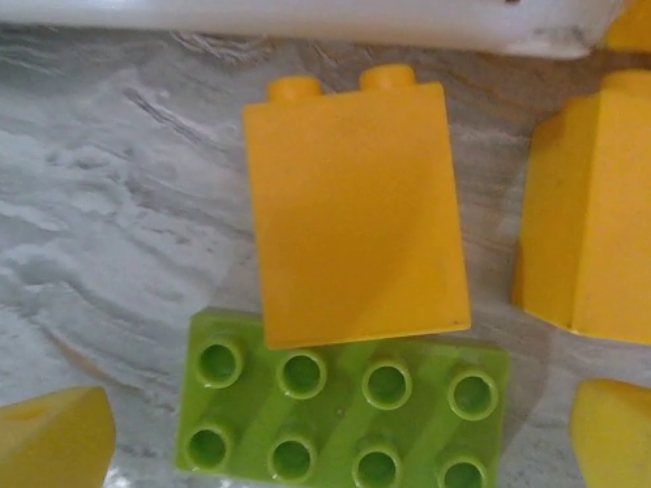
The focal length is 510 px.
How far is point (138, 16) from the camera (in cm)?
8.2
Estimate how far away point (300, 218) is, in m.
0.079
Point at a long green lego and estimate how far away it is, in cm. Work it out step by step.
Location: (342, 424)
Endpoints: (182, 388), (501, 429)
Size in the image = sqrt((501 - 182)^2 + (429 - 388)^2) = 322 px
True size ≈ 6.2 cm
Distance = focal length * true size / size in the image = 510 * 6.2 / 322 = 9.8 cm
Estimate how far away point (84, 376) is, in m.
0.110
